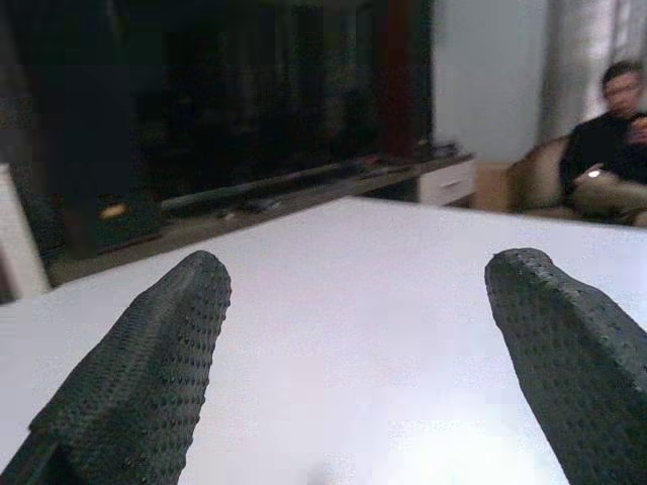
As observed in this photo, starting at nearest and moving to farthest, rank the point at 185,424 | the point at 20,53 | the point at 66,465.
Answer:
the point at 66,465, the point at 185,424, the point at 20,53

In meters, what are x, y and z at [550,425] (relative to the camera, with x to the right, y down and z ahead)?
(0.042, 0.034, 0.076)

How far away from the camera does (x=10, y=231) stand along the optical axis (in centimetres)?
82.6

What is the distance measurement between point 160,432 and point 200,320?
0.076ft

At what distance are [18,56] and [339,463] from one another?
0.986 meters

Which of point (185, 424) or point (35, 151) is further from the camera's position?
point (35, 151)

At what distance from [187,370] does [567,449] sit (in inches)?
2.69

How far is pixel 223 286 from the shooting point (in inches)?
3.83

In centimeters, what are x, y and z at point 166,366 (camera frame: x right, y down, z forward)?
(-2.6, 2.0, 6.6)

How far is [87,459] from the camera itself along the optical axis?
52mm

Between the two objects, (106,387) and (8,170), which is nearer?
(106,387)

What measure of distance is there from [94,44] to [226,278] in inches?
39.82

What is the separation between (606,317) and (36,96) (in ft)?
3.493

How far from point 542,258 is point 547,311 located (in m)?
0.013

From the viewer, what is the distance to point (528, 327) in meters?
0.081

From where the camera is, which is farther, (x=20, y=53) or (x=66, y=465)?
(x=20, y=53)

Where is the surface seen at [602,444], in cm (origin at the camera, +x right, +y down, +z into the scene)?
(4.3, 3.1, 6.3)

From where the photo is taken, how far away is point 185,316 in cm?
7.5

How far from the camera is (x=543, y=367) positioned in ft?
0.253

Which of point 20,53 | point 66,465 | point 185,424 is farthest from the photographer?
point 20,53

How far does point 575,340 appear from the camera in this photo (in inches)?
2.64

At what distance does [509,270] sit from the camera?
3.41 inches

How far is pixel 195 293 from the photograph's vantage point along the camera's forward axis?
0.262 ft
